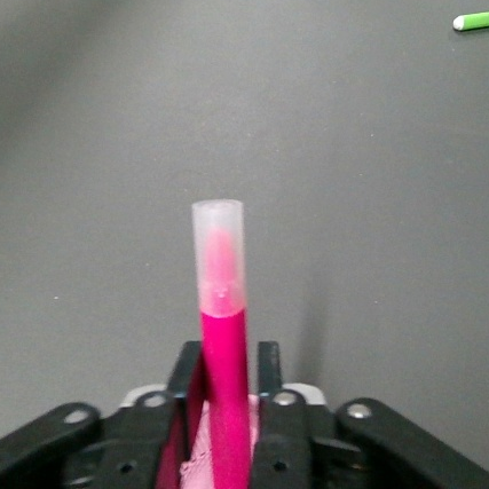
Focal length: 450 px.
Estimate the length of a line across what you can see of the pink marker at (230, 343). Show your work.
Physical size ≈ 1.4 cm
Endpoints: (203, 345), (245, 343)
Size in pixels = sqrt((245 - 203)^2 + (345 - 343)^2) = 42 px
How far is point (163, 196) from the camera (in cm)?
36.2
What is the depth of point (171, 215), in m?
0.351
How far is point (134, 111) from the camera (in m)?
0.418
